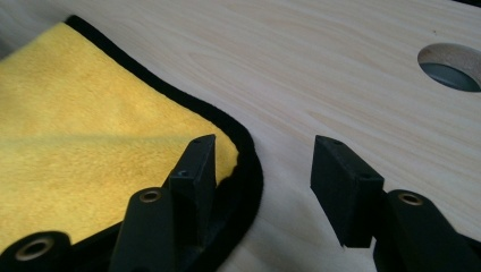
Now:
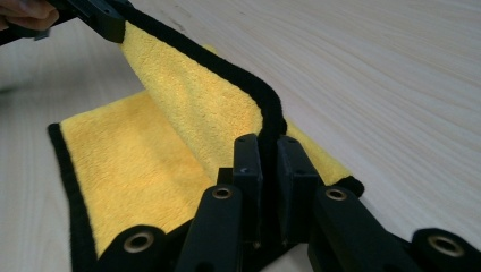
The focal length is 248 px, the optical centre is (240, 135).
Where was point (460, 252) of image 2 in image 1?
on the gripper
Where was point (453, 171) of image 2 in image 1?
out of view
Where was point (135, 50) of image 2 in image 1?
moved
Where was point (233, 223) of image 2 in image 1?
on the gripper
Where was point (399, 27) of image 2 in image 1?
[211, 41]
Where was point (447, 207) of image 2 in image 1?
out of view
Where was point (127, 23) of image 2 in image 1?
moved
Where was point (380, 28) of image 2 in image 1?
[188, 44]
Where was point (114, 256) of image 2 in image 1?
on the gripper
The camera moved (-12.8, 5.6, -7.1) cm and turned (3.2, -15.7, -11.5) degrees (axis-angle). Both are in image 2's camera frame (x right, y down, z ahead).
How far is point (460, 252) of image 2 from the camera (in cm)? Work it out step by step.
Same point in image 1: it moves with the camera, so can't triangulate
Estimated depth ≈ 5.1 cm
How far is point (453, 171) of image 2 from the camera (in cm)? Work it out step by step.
Same point in image 1: out of view, so can't triangulate
Estimated depth ≈ 15.9 cm
